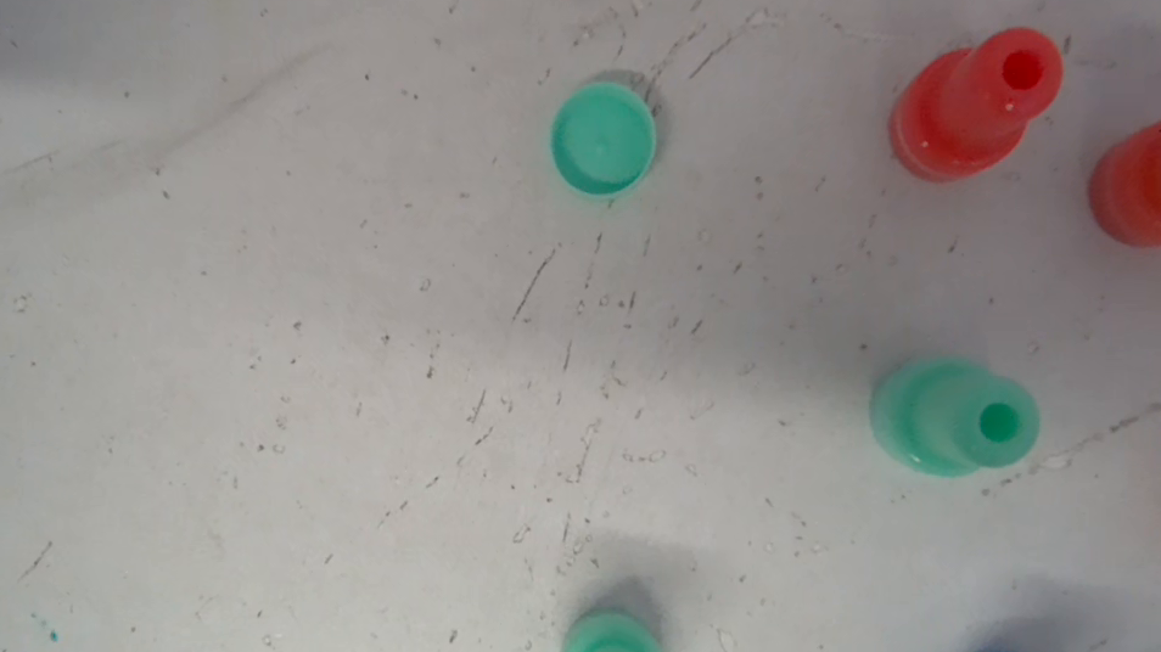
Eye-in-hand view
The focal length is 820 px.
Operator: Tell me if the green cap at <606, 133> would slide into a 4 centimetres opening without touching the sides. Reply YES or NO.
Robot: YES
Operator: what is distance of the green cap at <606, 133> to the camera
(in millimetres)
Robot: The camera is 209 millimetres from the green cap at <606, 133>.
